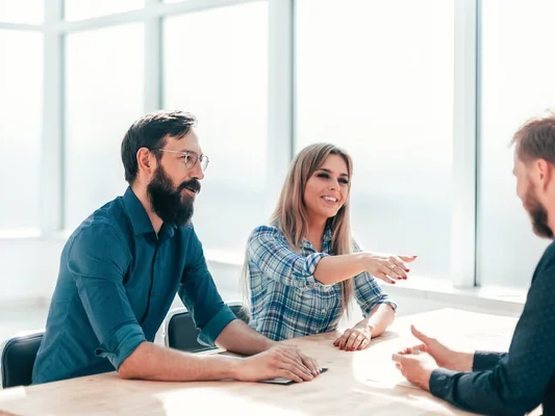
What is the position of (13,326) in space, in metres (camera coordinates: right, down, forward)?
(-2.06, 0.92, 6.27)

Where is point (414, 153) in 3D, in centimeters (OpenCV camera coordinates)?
(76, -30, 441)

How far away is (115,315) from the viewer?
216 cm

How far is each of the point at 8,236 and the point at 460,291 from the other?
14.3ft

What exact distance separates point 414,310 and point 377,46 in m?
1.53

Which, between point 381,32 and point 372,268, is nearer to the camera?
point 372,268

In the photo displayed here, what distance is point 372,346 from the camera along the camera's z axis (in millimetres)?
2573

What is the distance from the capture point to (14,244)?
6.97 metres

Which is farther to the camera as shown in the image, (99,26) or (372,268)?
(99,26)

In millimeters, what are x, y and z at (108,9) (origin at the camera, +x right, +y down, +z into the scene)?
(-1379, -1622, 6576)

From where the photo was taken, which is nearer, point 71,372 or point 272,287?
point 71,372

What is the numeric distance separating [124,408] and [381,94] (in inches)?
123

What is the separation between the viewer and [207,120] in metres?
5.84

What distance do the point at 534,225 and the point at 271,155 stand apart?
356cm

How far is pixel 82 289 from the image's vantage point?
7.29 ft

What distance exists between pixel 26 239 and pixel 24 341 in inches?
192

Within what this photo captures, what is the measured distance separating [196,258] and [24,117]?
194 inches

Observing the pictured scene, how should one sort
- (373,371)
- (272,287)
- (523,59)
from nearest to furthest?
(373,371), (272,287), (523,59)

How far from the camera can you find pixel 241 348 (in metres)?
2.52

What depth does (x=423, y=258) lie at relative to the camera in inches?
173

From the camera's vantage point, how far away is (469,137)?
4.08 metres

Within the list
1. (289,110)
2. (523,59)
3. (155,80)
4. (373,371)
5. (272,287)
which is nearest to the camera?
(373,371)

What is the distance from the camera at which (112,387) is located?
1999mm
